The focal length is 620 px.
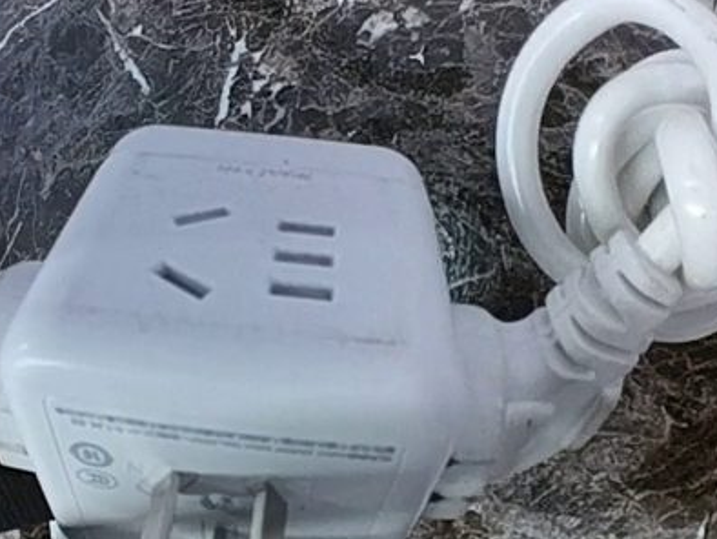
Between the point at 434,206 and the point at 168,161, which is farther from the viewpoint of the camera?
the point at 434,206

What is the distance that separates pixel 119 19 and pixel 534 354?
0.300 m

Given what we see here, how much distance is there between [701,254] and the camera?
7.3 cm

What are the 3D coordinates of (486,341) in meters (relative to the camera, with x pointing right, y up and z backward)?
(0.018, -0.010, -0.086)

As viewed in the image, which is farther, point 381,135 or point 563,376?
point 381,135

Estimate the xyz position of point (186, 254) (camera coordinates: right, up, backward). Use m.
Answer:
(-0.021, 0.002, -0.075)

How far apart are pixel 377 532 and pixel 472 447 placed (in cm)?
1.8

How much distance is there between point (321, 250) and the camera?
0.259 feet

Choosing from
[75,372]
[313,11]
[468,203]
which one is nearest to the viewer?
[75,372]

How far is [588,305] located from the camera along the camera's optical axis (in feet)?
0.269

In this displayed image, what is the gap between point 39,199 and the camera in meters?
0.317

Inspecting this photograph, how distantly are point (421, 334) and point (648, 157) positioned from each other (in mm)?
46

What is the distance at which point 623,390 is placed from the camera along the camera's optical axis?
6.36 inches

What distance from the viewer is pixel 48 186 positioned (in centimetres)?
31.3

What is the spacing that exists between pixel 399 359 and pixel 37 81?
0.359 m

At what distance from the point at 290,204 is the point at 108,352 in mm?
33

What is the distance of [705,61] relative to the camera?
77 millimetres

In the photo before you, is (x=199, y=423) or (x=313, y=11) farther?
(x=313, y=11)

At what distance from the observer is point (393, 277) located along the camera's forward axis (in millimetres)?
77

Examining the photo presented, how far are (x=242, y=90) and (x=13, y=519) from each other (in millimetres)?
191

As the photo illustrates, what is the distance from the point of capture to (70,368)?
0.063m

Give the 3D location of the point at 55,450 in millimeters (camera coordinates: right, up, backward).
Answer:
(-38, -24, -71)

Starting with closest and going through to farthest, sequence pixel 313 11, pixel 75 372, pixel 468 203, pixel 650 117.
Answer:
pixel 75 372
pixel 650 117
pixel 468 203
pixel 313 11
